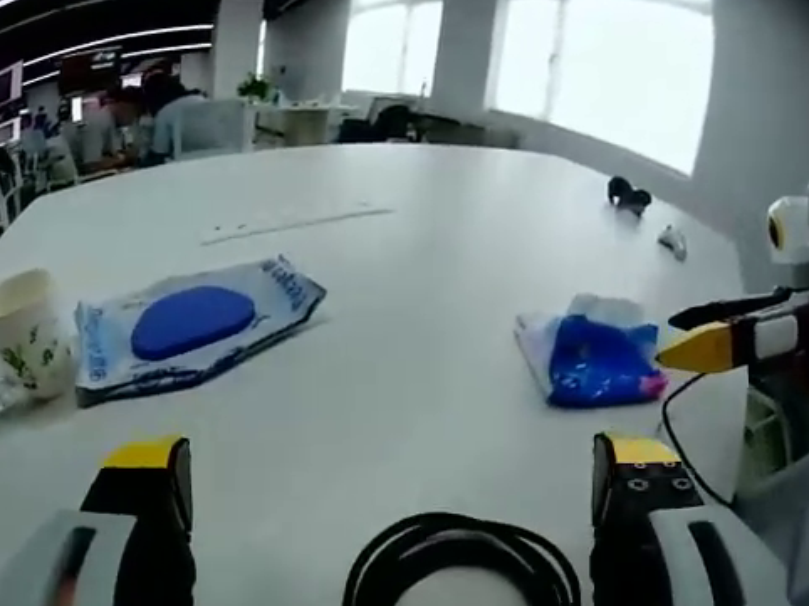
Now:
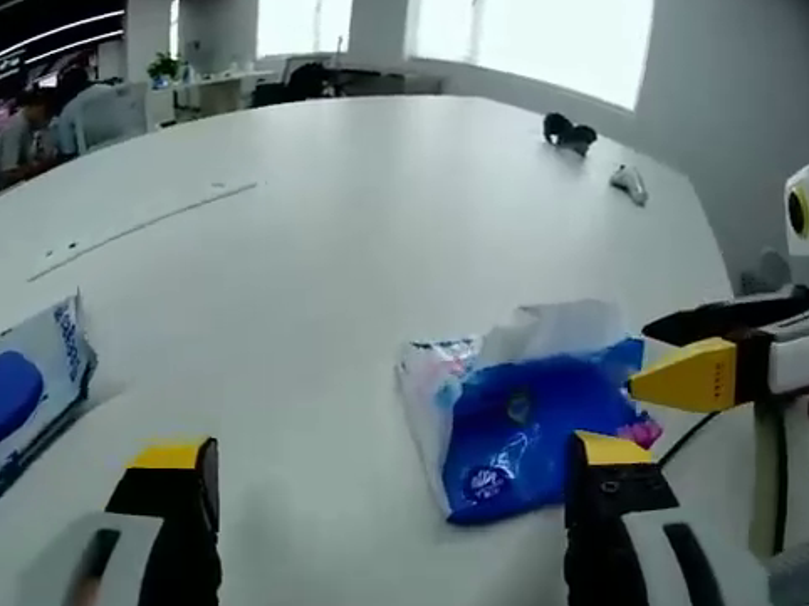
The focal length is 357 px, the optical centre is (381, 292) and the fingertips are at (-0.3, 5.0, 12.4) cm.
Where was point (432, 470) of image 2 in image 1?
[539, 374]
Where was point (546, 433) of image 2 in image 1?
[597, 369]
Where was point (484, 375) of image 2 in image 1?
[569, 323]
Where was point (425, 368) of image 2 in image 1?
[532, 328]
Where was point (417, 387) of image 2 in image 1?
[529, 335]
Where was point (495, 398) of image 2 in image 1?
[574, 341]
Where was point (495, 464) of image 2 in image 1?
[573, 375]
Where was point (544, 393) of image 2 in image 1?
[597, 348]
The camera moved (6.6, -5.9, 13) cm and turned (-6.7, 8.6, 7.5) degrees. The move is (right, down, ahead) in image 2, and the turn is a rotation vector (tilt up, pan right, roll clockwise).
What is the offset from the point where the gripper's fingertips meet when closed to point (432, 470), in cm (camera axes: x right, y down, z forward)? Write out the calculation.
Same point in image 1: (539, 374)
Lens distortion: noticeable, but triangulation still works here
With the camera's turn undone = (539, 374) rotated by (6.7, -8.6, -7.5) degrees = (483, 312)
Shift in y = 312 - 470 = -158 px
Pixels from centre = 312 - 292 = 20 px
Depth = (focal length * move down - pixels from centre * move ahead) / shift = (357 * (-5.9) - 20 * 13) / (-158) = (-2106.3 - 260) / (-158) = -2366.3 / (-158) = 15.0 cm
Right of the camera: about 2.4 cm
Down from the camera: about 8.3 cm
From the fingertips = (right, down, depth) - fingertips = (2.4, 8.3, 15.0) - (-0.3, 5.0, 12.4) = (2.7, 3.3, 2.6) cm
Between the fingers? no
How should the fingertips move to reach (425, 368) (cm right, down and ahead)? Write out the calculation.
Same point in image 1: (532, 328)
Lens distortion: small
With the camera's turn undone = (532, 328) rotated by (6.7, -8.6, -7.5) degrees = (473, 270)
Shift in y = 270 - 368 = -98 px
Pixels from centre = 270 - 292 = -22 px
Depth = (focal length * move down - pixels from centre * move ahead) / shift = (357 * (-5.9) - (-22) * 13) / (-98) = (-2106.3 - (-286)) / (-98) = -1820.3 / (-98) = 18.6 cm
Right of the camera: about 2.4 cm
Down from the camera: about 4.1 cm
From the fingertips = (right, down, depth) - fingertips = (2.4, 4.1, 18.6) - (-0.3, 5.0, 12.4) = (2.7, -0.9, 6.2) cm
Between the fingers? no
